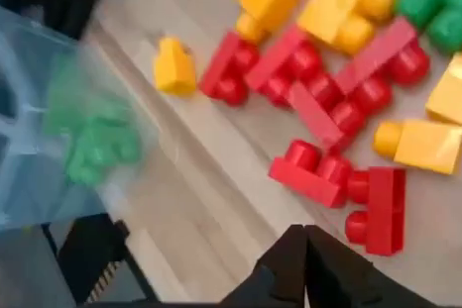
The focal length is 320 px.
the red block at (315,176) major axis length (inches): 2
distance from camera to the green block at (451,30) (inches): 8
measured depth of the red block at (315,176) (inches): 10
